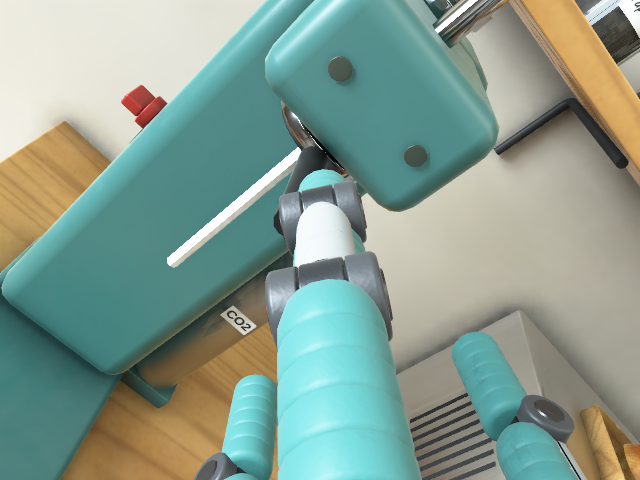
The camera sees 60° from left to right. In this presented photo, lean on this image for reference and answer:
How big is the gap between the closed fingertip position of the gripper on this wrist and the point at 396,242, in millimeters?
581

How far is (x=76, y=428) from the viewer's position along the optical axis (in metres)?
0.479

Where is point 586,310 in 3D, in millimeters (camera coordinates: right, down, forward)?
(369, 98, 763)

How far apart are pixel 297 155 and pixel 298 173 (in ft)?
0.194

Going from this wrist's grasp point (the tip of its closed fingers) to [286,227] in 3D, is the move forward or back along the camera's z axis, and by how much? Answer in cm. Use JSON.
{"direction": "back", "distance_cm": 5.2}

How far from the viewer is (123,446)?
52.5cm

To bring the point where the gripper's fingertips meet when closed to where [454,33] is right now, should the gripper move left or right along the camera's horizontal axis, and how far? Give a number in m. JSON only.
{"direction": "right", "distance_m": 0.049}

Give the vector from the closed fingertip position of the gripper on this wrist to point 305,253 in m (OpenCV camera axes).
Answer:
(-0.013, -0.028, -0.076)

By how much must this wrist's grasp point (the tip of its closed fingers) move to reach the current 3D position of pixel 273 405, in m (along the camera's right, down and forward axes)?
(-0.026, 0.024, 0.009)

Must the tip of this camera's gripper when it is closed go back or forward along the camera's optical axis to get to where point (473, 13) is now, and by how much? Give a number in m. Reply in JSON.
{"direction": "forward", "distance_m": 0.067}

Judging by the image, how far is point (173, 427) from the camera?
22.81 inches

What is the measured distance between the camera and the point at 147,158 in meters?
0.388

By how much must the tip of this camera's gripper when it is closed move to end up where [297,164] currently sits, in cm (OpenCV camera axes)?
(-2.1, -6.4, 7.2)

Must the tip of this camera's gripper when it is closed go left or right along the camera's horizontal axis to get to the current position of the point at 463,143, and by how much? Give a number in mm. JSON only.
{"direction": "right", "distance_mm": 51}

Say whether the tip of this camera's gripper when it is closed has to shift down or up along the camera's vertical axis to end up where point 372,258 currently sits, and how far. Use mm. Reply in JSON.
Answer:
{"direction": "up", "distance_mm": 27}

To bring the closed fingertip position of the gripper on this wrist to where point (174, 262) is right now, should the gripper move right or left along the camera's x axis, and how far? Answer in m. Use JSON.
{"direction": "left", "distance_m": 0.100}

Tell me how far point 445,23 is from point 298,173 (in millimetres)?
95

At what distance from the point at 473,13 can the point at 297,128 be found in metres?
0.092

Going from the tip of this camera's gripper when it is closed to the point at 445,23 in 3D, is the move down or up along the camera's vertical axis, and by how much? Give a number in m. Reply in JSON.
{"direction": "up", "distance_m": 0.127}

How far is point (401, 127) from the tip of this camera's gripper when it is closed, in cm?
10.4
